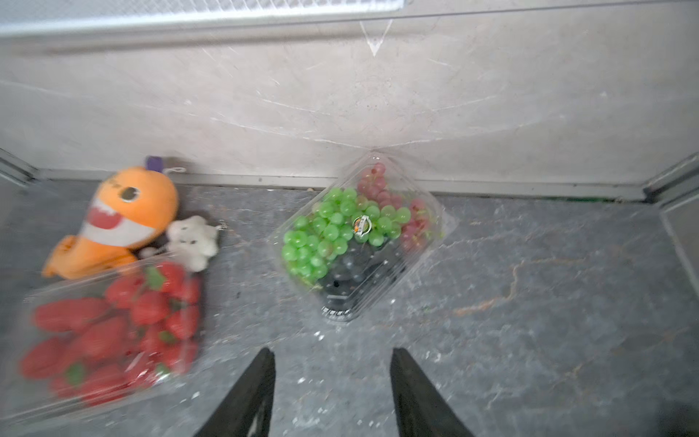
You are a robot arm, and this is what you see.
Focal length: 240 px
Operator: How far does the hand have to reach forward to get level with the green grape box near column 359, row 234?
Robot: Roughly 18.9 centimetres.
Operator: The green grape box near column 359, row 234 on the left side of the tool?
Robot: No.
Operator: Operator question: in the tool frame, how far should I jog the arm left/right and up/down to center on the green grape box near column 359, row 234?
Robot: 2.5 centimetres to the right and 5.7 centimetres down.
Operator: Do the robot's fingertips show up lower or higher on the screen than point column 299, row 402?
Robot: Higher.
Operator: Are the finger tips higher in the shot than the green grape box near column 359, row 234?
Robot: No.
